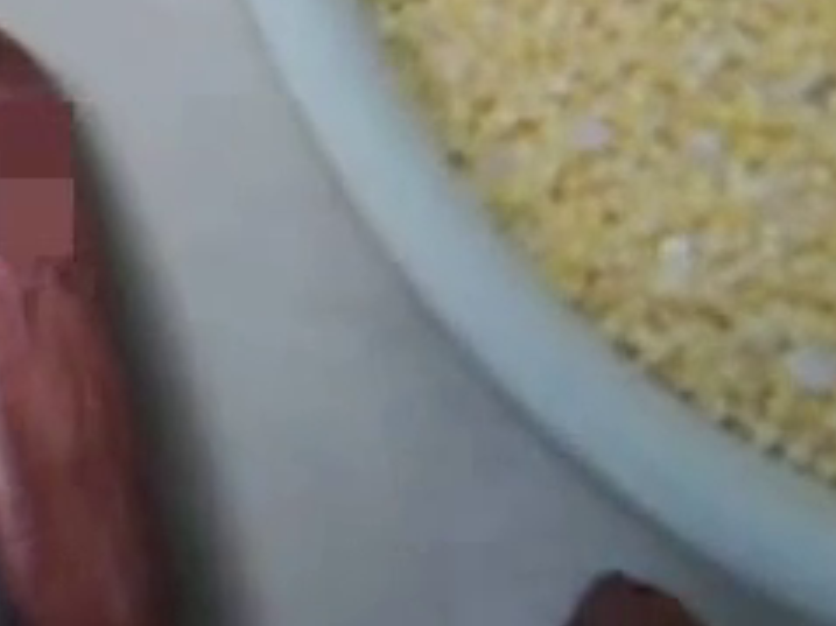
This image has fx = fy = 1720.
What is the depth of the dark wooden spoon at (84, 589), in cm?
12.6
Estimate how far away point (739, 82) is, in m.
0.099
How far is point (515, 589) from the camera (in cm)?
13.9
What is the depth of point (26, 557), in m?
0.121
